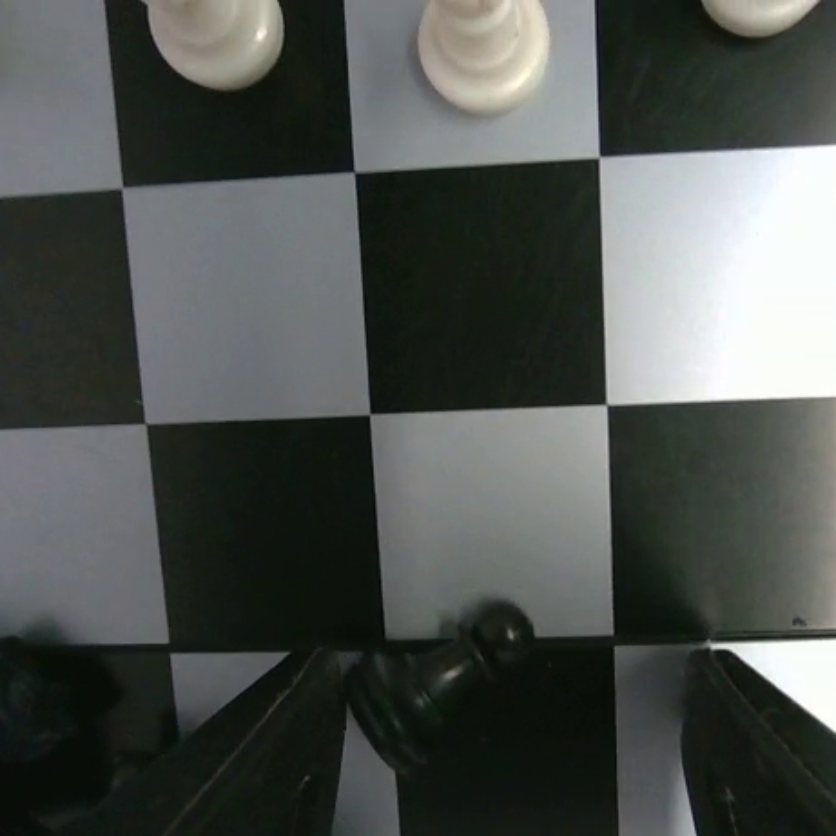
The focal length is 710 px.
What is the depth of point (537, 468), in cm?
9.5
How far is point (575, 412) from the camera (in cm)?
9.4
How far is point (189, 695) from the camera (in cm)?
10.1
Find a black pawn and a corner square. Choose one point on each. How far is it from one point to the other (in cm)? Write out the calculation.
Black pawn: at (403, 697), depth: about 9.1 cm
Corner square: at (49, 506), depth: about 9.9 cm
Difference in the image plane: about 5.7 cm
Depth difference = 9.9 - 9.1 = 0.8 cm
Straight-line distance = sqrt(difference in the image plane^2 + depth difference^2) = sqrt(5.7^2 + 0.8^2) = 5.8 cm
